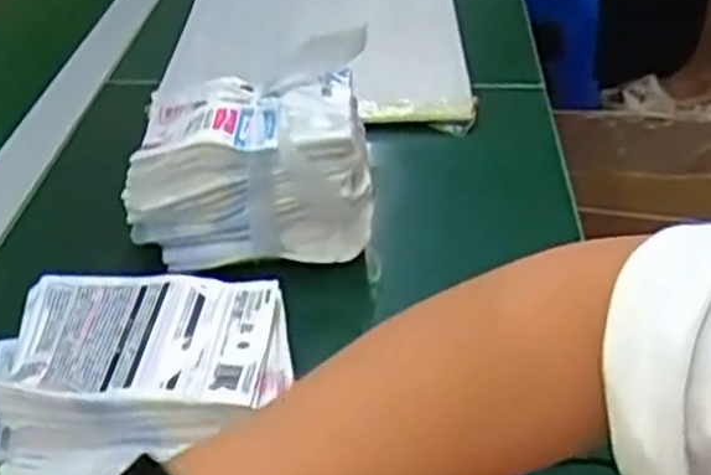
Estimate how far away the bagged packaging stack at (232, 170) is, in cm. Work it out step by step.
Endpoints: (125, 176), (372, 176)
Physical size ≈ 16.5 cm
Size in the image = 372 − 125 = 247 px
Focal length ≈ 900 px
Depth = focal length × physical size / size in the image = 900 × 16.5 / 247 = 60.1 cm
